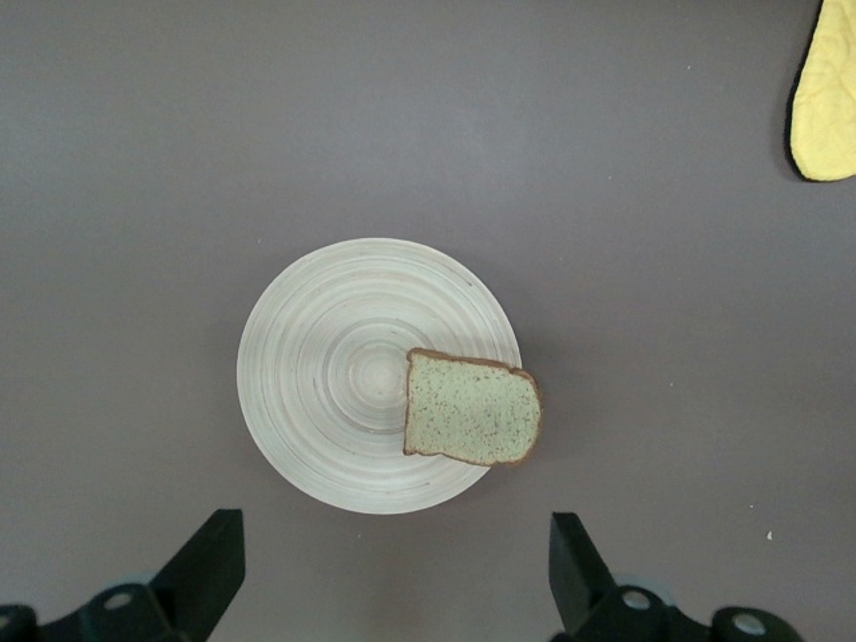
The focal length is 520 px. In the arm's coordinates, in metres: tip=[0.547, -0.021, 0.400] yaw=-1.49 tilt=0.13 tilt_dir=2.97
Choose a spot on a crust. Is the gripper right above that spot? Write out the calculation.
Crust: pixel (417, 351)
Going straight down, the gripper lands at: (433, 308)
Gap right in the image ≈ -0.018 m
Gap up in the image ≈ -0.045 m
Image right, in the arm's axes = (cos(yaw), sin(yaw)) = (cos(-1.49), sin(-1.49)) = (0.081, -0.997)
Image up, in the arm's axes = (-sin(yaw), cos(yaw)) = (0.997, 0.081)
Move = gap right × image right + gap up × image up = -0.018 × (0.081, -0.997) + (-0.045) × (0.997, 0.081) = (-0.046, 0.014) m
Goal = tip + move = (0.547, -0.021) + (-0.046, 0.014) = (0.501, -0.007) m
Length of the move = √((-0.046)² + 0.014²) = 0.048 m
Lined up (within 0.02 m)? 0.048 ≥ 0.02, so no
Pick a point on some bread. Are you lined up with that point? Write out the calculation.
Bread: pixel (474, 408)
Going straight down, the gripper lands at: (433, 308)
Gap right in the image ≈ 0.039 m
Gap up in the image ≈ -0.098 m
Image right, in the arm's axes = (cos(yaw), sin(yaw)) = (cos(-1.49), sin(-1.49)) = (0.081, -0.997)
Image up, in the arm's axes = (-sin(yaw), cos(yaw)) = (0.997, 0.081)
Move = gap right × image right + gap up × image up = 0.039 × (0.081, -0.997) + (-0.098) × (0.997, 0.081) = (-0.095, -0.047) m
Goal = tip + move = (0.547, -0.021) + (-0.095, -0.047) = (0.452, -0.068) m
Length of the move = √((-0.095)² + (-0.047)²) = 0.106 m
Lined up (within 0.02 m)? 0.106 ≥ 0.02, so no
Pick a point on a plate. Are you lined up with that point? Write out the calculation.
Plate: pixel (331, 331)
Going straight down, the gripper lands at: (433, 308)
Gap right in the image ≈ -0.110 m
Gap up in the image ≈ -0.023 m
Image right, in the arm's axes = (cos(yaw), sin(yaw)) = (cos(-1.49), sin(-1.49)) = (0.081, -0.997)
Image up, in the arm's axes = (-sin(yaw), cos(yaw)) = (0.997, 0.081)
Move = gap right × image right + gap up × image up = -0.110 × (0.081, -0.997) + (-0.023) × (0.997, 0.081) = (-0.032, 0.108) m
Goal = tip + move = (0.547, -0.021) + (-0.032, 0.108) = (0.515, 0.087) m
Length of the move = √((-0.032)² + 0.108²) = 0.113 m
Lined up (within 0.02 m)? 0.113 ≥ 0.02, so no
